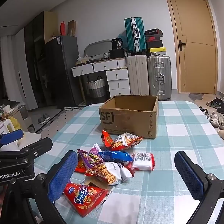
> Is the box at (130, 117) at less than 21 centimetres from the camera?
No
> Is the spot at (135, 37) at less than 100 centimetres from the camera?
No
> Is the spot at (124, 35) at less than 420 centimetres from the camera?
Yes
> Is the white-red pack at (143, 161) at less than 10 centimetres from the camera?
No
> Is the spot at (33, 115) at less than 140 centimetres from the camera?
No
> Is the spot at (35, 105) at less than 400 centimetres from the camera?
Yes
